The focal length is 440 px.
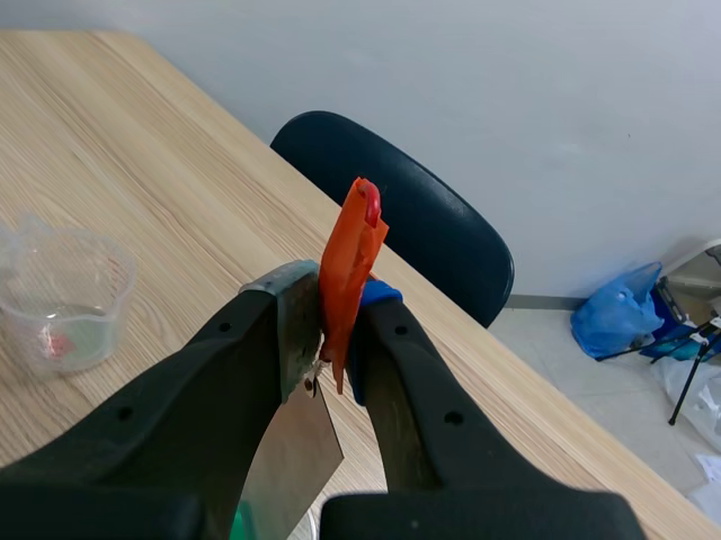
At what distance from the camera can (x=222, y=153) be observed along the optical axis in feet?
2.089

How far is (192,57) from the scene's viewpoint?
829mm

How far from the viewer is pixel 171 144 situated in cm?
61.0

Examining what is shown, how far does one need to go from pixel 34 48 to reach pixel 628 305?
190.8 cm

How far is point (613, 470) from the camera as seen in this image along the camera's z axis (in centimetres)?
49.8

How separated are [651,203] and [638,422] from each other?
0.849 m

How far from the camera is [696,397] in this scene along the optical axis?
5.797ft

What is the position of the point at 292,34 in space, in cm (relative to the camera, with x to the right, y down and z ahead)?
(-14.5, -45.1, 84.7)

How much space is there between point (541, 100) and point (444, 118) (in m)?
0.256

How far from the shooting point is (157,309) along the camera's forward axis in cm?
42.9

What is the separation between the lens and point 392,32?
2.922ft

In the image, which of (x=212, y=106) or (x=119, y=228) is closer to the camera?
(x=119, y=228)

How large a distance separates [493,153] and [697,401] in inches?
56.29

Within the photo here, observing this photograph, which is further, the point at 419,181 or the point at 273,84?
the point at 273,84

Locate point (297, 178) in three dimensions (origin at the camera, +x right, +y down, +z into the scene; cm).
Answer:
(-10.4, -13.4, 66.3)

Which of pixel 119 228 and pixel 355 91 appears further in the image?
pixel 355 91

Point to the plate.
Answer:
(295, 456)

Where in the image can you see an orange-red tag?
[350, 253]

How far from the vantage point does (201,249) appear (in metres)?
0.501
